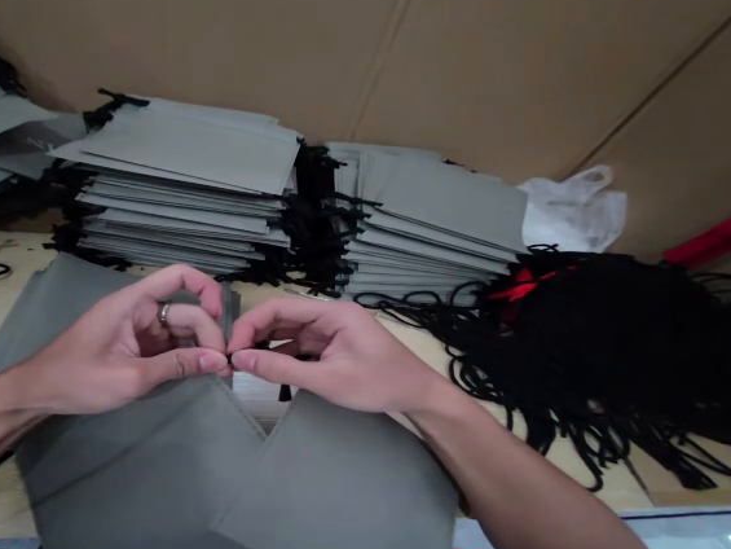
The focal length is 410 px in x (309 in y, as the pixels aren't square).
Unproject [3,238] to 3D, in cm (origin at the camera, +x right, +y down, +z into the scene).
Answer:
(-39.9, -6.1, 38.1)

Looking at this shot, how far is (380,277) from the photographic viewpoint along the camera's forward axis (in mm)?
465

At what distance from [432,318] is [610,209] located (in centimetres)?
33.7

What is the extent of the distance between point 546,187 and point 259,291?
435 millimetres

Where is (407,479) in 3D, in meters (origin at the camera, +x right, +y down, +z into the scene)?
(0.029, 0.176, 0.256)

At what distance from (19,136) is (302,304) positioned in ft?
1.38

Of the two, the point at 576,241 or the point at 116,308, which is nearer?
the point at 116,308

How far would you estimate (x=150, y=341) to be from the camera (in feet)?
0.73

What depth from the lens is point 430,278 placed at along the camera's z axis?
0.49 meters

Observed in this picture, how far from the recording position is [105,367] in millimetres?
176

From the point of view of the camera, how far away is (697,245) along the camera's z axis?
0.53 m

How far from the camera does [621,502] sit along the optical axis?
37.3cm

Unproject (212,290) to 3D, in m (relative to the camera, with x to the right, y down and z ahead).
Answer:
(-0.091, 0.012, 0.231)

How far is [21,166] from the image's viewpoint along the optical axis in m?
0.35

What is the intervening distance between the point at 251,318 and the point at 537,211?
54.3cm

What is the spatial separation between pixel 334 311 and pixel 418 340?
0.24 m

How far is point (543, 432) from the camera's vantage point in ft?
1.31

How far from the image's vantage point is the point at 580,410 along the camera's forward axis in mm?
433

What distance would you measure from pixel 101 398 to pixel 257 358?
0.292 feet
